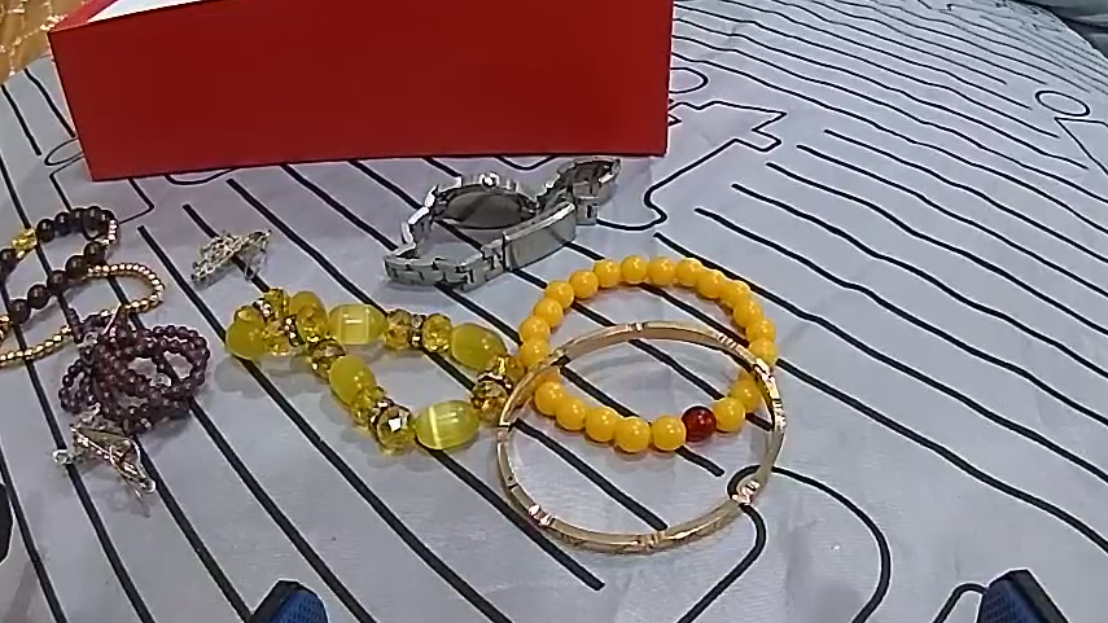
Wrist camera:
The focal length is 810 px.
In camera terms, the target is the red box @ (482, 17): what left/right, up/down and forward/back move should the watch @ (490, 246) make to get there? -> 8 millimetres left, 74 millimetres up, 13 millimetres forward
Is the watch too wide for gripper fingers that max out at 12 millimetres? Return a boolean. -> True
